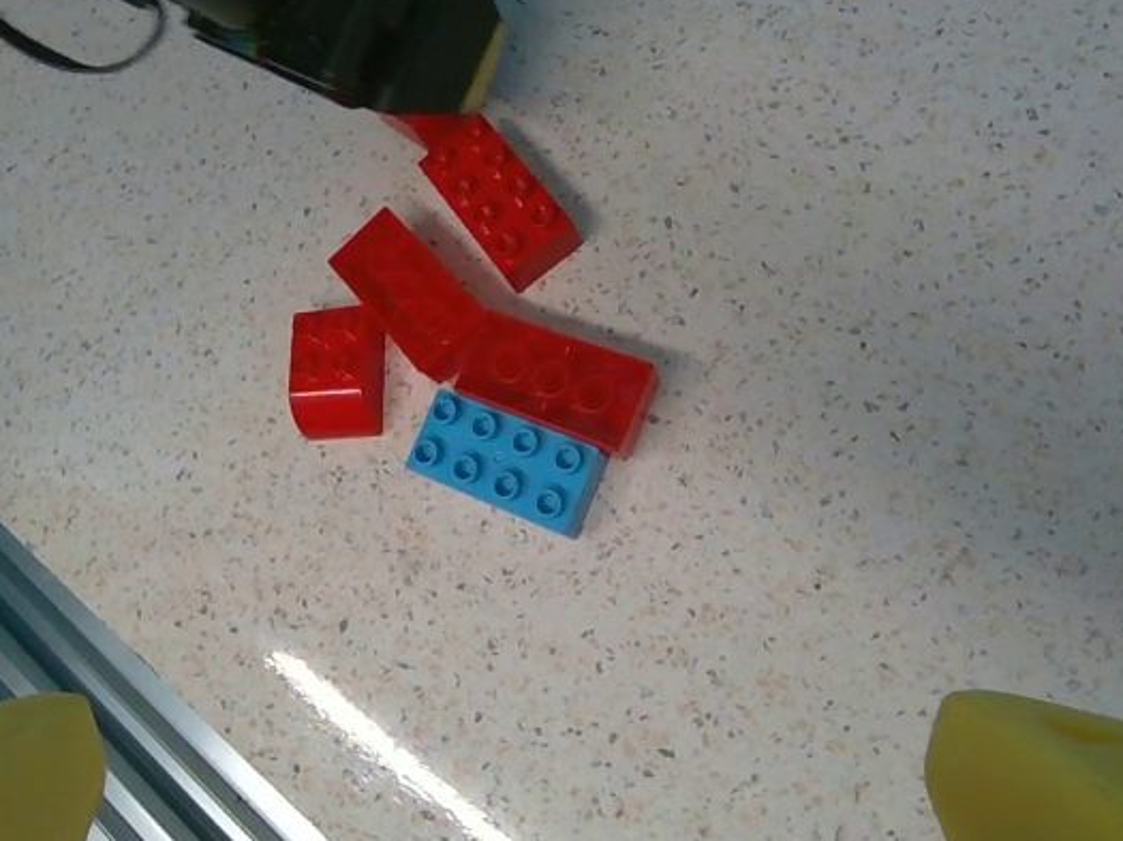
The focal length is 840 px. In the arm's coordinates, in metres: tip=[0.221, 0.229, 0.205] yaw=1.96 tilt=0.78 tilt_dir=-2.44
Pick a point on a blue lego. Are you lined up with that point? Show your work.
Blue lego: at (535, 473)
Where the gripper would land if lowered vertically: (686, 682)
Gap right in the picture ≈ -0.043 m
Gap up in the picture ≈ 0.069 m
Picture right, in the arm's axes = (cos(yaw), sin(yaw)) = (cos(1.96), sin(1.96)) = (-0.379, 0.925)
Picture up, in the arm's axes = (-sin(yaw), cos(yaw)) = (-0.925, -0.379)
Move = gap right × picture right + gap up × picture up = -0.043 × (-0.379, 0.925) + 0.069 × (-0.925, -0.379) = (-0.048, -0.066) m
Target = tip + move = (0.221, 0.229) + (-0.048, -0.066) = (0.173, 0.163) m
Distance to move = √((-0.048)² + (-0.066)²) = 0.082 m
Lined up (within 0.02 m)? 0.082 ≥ 0.02, so no
